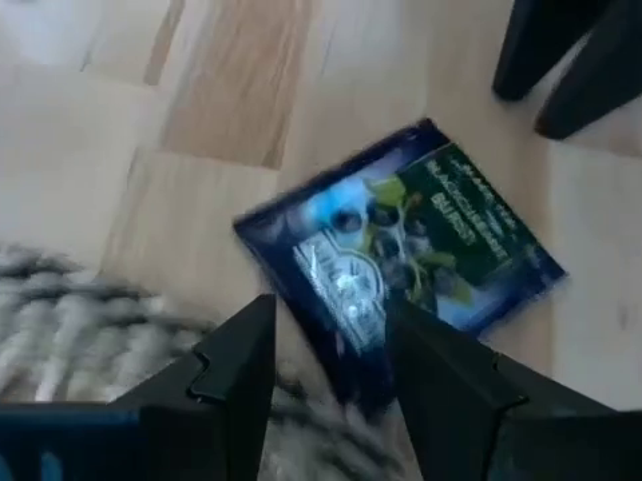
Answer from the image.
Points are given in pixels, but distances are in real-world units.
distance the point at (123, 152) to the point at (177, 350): 6.3 centimetres
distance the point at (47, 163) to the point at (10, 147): 1.3 centimetres
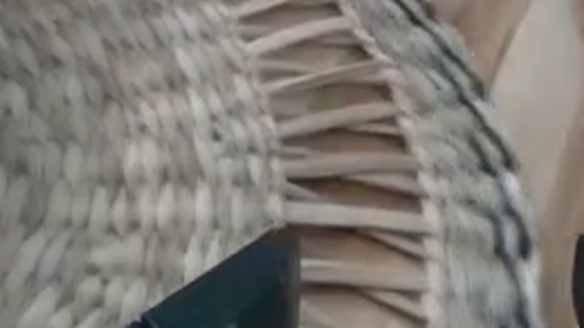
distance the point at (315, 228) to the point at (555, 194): 7.3 centimetres
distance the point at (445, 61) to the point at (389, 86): 2.2 centimetres
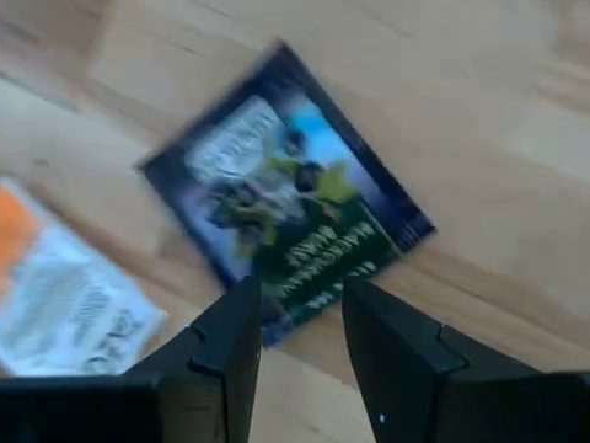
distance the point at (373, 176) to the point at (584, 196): 5.9 centimetres
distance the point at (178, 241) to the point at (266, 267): 3.3 centimetres
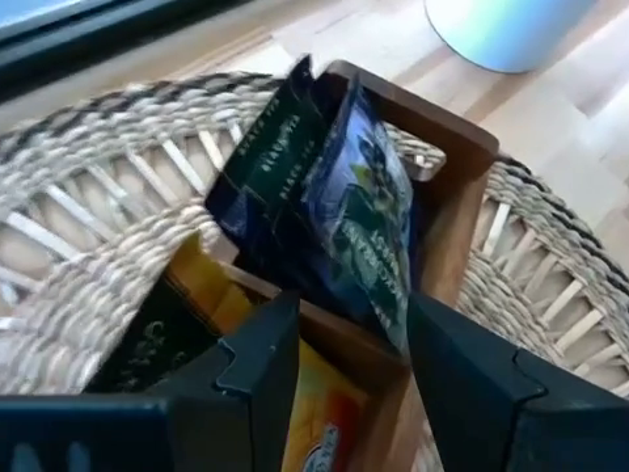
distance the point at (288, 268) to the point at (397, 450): 6.3 centimetres
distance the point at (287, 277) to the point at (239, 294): 1.7 centimetres
